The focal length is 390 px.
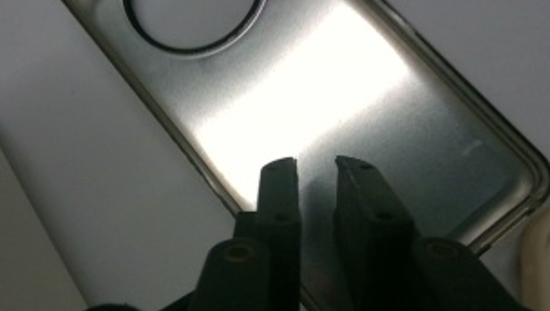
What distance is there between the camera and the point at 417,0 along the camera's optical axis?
0.13 m

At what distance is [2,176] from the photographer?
0.13 m

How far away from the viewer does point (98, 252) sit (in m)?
0.14

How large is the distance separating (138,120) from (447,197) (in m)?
0.11

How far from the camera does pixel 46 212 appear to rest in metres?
0.14

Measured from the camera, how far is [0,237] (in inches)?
4.42

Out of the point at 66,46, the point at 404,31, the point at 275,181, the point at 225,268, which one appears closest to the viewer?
the point at 225,268

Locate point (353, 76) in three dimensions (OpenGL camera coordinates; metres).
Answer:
(0.026, 0.026, -0.129)

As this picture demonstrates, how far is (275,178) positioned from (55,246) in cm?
10.0

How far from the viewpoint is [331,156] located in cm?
12.7

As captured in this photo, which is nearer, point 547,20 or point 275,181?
point 275,181

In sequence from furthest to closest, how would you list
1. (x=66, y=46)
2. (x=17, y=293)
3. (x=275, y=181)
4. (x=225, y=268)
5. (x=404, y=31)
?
(x=66, y=46), (x=404, y=31), (x=17, y=293), (x=275, y=181), (x=225, y=268)

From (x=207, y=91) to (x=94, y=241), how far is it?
0.07 metres

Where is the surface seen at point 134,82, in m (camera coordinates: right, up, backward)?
(-0.051, 0.027, -0.145)

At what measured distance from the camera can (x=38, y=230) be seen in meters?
0.13

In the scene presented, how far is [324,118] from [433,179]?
0.04m

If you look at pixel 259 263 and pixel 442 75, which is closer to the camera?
pixel 259 263

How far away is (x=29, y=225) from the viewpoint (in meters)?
0.12

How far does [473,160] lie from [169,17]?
11.6 cm

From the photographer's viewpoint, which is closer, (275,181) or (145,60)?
(275,181)

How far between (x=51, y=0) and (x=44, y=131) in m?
0.05

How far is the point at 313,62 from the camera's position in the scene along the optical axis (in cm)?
13.3

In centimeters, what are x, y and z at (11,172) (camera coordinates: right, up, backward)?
(-9.1, -0.6, -13.6)
